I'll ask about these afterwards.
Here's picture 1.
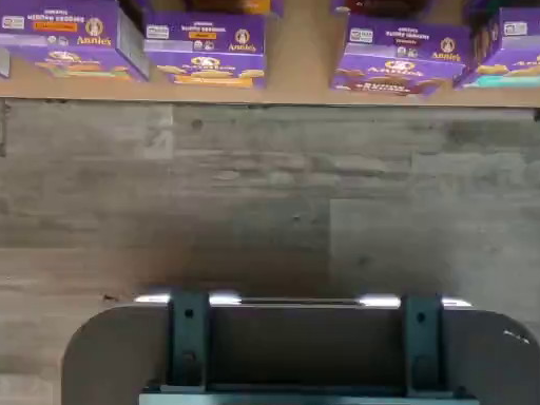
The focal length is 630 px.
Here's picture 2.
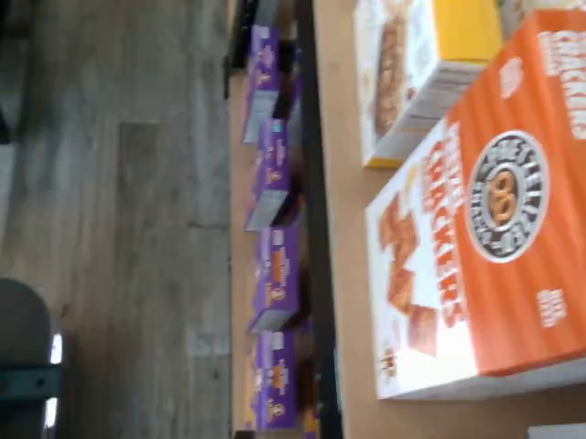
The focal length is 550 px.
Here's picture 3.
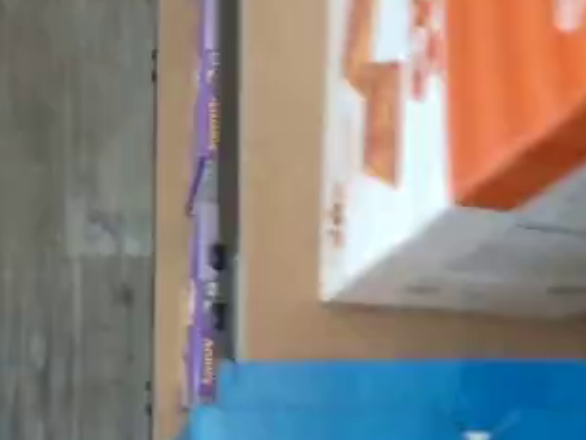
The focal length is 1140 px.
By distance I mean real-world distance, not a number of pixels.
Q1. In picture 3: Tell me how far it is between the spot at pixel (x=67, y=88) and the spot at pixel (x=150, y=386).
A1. 0.29 m

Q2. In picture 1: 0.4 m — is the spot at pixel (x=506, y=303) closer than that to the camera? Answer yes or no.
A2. no

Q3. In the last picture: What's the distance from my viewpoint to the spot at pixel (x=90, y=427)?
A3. 1.01 m

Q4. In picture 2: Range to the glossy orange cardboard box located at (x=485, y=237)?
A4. 0.25 m

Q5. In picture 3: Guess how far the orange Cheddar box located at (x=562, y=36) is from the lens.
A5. 0.16 m

